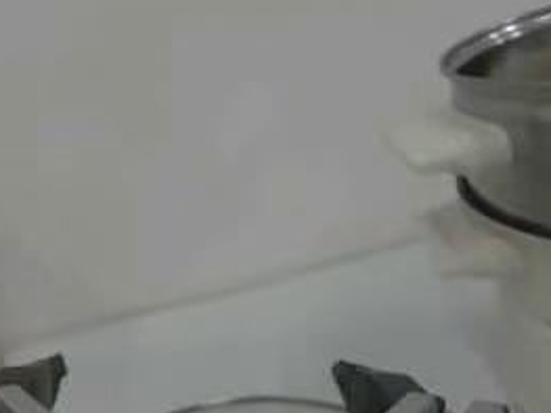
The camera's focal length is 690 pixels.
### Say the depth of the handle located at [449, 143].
It's about 0.34 m away.

